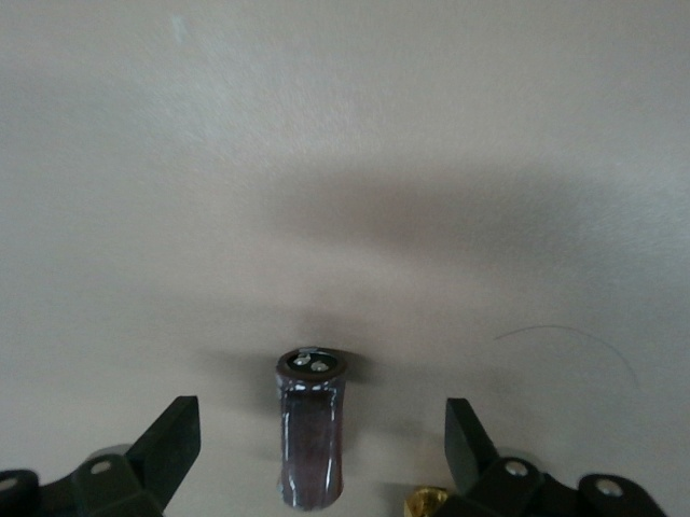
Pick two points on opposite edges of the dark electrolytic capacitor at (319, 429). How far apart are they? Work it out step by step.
True span ≈ 2.4 cm
Endpoints: (281, 429), (341, 429)
Apparent span = 341 - 281 = 60 px
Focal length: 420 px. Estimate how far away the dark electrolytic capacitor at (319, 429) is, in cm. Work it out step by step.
Distance = focal length · true span / apparent span = 420 · 2.4 / 60 = 16.8 cm
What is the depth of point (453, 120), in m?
0.16
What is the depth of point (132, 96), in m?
0.17
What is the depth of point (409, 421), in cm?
19.1
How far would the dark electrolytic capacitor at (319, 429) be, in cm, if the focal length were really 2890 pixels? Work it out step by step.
Distance = focal length · true span / apparent span = 2890 · 2.4 / 60 = 115.6 cm
